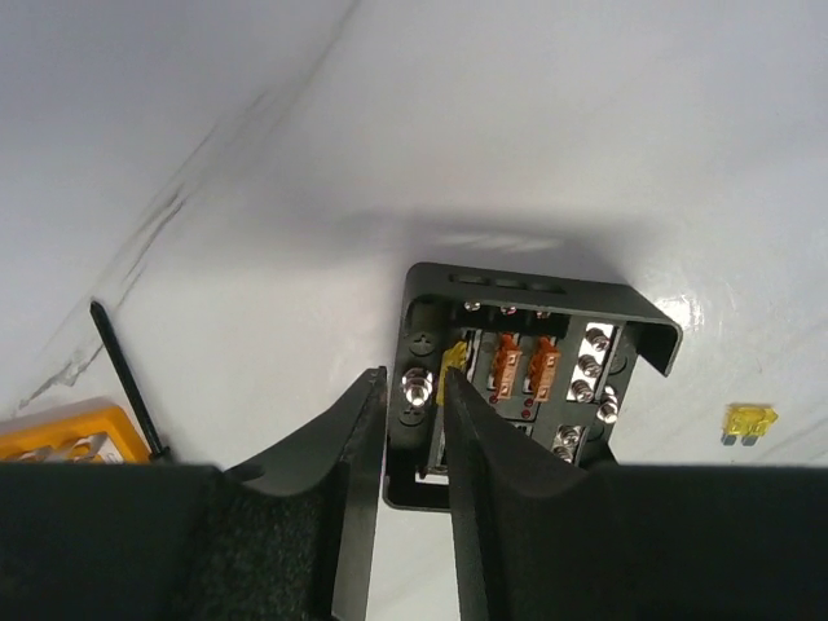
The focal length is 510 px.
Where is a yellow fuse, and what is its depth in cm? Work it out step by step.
Position in the image: (748, 423)
Endpoints: (723, 424), (771, 426)
Apparent size = sqrt((771 - 723)^2 + (426 - 424)^2) = 48 px
Actual size: about 2.0 cm
Distance = focal length * actual size / apparent size = 510 * 2.0 / 48 = 21.2 cm
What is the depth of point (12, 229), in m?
0.174
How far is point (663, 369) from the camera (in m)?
0.160
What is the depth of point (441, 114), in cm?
16.2
